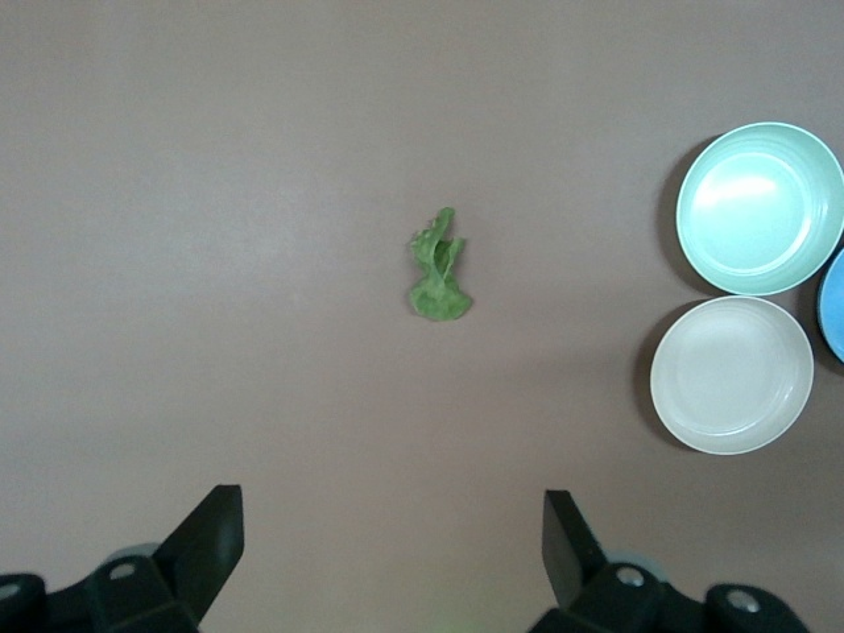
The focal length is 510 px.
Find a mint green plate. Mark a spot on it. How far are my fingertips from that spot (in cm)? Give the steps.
Where the fingertips would meet: at (394, 515), depth ≈ 16.4 cm
Mint green plate: at (760, 203), depth ≈ 60.7 cm
Ahead = object depth - fingertip depth = 60.7 - 16.4 = 44.3 cm
Right of the fingertips ≈ 41.1 cm
Down from the fingertips ≈ -20.4 cm
Distance = sqrt(ahead^2 + right^2 + down^2) = sqrt(44.3^2 + 41.1^2 + (-20.4)^2) = 63.8 cm
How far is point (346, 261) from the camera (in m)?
0.621
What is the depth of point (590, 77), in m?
0.594
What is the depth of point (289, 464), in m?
0.654
